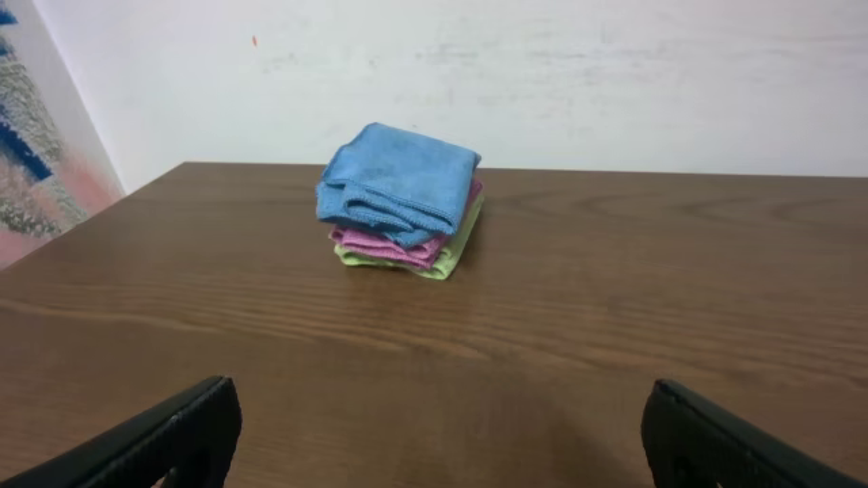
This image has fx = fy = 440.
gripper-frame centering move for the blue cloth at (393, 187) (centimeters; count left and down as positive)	(4, 5)
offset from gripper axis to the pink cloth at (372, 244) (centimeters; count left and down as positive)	(6, 10)
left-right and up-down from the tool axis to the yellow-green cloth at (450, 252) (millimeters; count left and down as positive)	(-12, 116)
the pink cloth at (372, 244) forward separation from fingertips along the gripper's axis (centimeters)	29
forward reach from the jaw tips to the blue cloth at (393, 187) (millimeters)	290
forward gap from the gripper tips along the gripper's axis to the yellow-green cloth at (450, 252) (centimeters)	30
